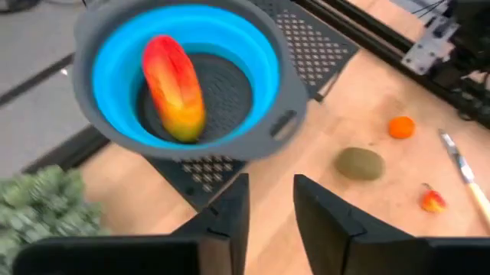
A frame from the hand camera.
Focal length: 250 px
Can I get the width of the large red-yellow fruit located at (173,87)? ~50 mm
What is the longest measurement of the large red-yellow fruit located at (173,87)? ~115 mm
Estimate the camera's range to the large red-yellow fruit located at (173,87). ~240 mm
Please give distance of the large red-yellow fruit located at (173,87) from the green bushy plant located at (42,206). ~197 mm
